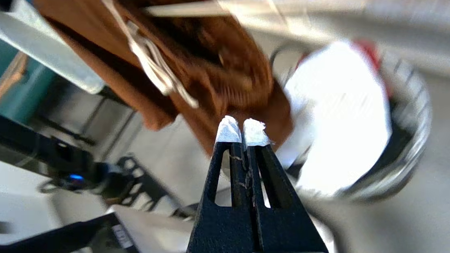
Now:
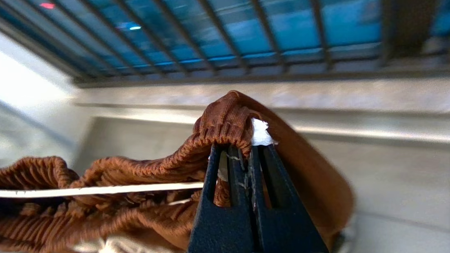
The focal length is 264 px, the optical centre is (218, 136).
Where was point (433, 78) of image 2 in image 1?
out of view
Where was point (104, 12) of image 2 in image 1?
out of view
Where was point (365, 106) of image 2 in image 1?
out of view
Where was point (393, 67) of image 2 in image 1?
out of view
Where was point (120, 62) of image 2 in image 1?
out of view
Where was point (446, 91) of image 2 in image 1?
out of view
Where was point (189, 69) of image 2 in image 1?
out of view
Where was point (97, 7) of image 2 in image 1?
out of view
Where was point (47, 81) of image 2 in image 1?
out of view
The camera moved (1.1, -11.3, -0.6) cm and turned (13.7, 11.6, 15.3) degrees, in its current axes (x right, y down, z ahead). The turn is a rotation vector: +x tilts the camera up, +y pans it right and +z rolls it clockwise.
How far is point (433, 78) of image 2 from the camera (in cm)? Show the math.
In image 1: out of view, so can't triangulate
Estimated depth ≈ 64.1 cm
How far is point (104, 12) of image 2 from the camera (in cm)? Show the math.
In image 1: out of view, so can't triangulate
Estimated depth ≈ 87.3 cm
